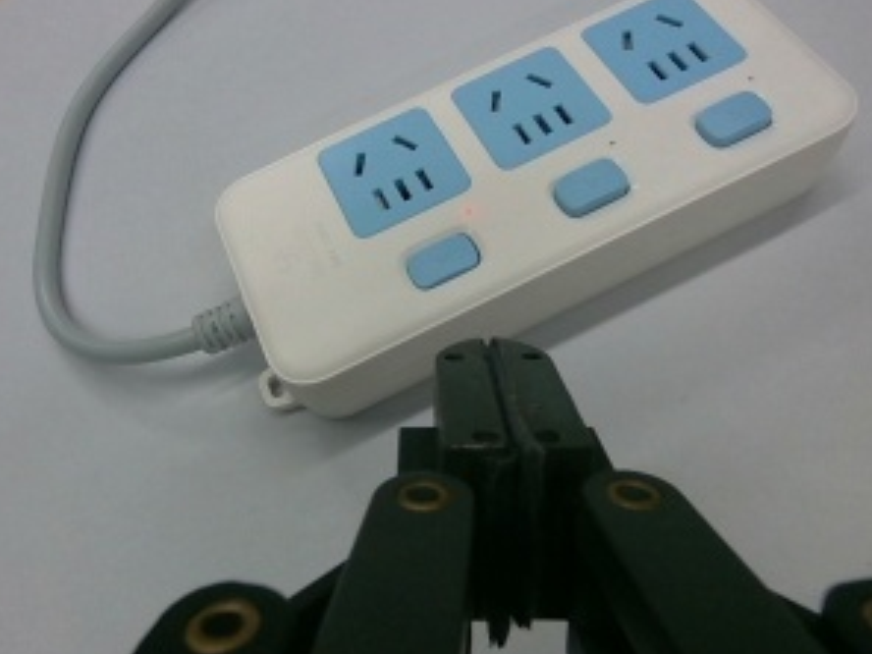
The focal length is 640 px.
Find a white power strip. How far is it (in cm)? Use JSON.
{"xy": [519, 184], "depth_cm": 16.8}
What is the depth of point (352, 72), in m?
0.237
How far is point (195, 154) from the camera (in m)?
0.231
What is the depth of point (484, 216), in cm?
16.6
